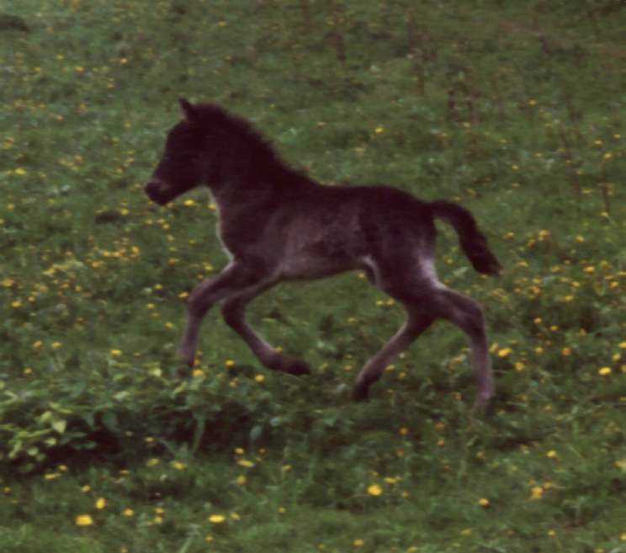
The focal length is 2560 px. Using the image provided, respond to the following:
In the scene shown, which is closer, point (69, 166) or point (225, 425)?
point (225, 425)

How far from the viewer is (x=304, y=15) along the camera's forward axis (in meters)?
33.1

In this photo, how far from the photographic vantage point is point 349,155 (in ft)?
82.3

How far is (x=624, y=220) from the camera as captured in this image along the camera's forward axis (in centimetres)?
2106

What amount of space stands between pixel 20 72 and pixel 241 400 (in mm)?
15653

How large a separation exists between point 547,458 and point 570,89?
14.9 m

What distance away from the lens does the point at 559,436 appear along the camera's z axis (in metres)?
14.1

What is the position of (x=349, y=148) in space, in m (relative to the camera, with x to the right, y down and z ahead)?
(0.37, -1.28, 25.56)

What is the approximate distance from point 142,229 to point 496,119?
5.72 m

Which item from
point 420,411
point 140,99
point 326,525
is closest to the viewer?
point 326,525

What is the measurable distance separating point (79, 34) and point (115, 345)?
15089mm

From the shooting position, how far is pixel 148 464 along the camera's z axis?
557 inches

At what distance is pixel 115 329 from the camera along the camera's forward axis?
18672mm

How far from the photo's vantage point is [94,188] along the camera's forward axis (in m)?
23.9

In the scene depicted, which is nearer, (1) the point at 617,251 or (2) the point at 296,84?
(1) the point at 617,251

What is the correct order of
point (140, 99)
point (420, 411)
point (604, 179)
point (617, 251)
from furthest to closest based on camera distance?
point (140, 99), point (604, 179), point (617, 251), point (420, 411)

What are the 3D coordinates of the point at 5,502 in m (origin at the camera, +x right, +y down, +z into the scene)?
(-1.62, 1.19, 13.45)

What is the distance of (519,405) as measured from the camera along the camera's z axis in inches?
598

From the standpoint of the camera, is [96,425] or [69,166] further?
[69,166]

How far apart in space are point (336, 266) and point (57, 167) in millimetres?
9452

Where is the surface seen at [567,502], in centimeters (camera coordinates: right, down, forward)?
(125, 111, 1255)

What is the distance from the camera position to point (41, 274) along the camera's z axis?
20.3 meters

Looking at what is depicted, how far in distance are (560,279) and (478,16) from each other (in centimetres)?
1534
